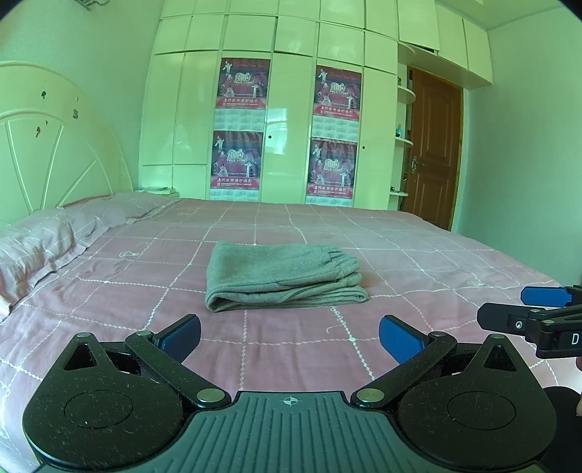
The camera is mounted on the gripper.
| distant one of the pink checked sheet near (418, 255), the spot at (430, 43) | The spot at (430, 43). |
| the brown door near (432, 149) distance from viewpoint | 2.49m. |
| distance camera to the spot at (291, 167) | 2.03m. |
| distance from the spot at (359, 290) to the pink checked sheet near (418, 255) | 0.38m. |
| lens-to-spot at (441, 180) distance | 2.62m. |
